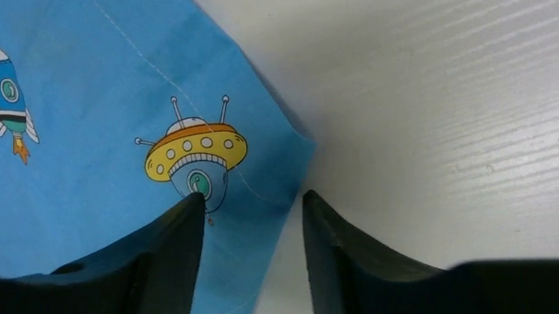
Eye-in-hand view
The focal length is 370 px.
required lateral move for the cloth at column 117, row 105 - Left
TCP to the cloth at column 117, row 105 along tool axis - 3.7 cm
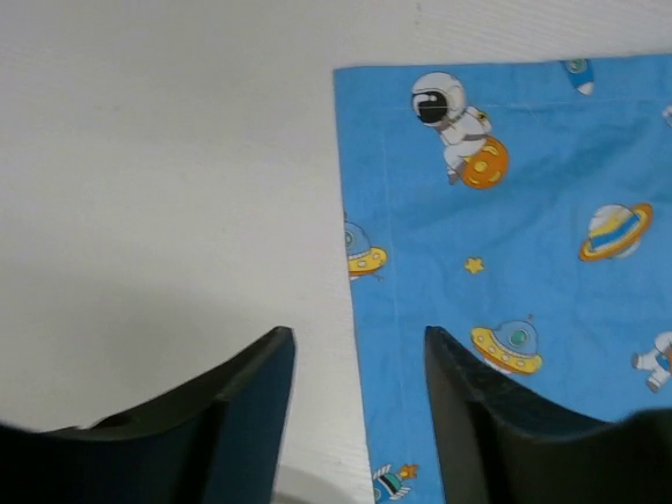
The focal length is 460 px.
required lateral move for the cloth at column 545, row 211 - Right
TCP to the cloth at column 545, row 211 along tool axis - 15.2 cm
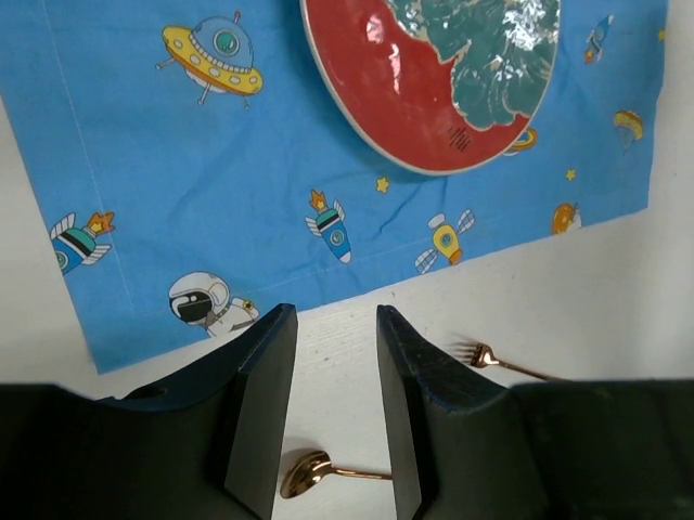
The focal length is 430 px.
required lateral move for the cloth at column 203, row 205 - Left
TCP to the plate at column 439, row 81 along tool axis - 21.1 cm
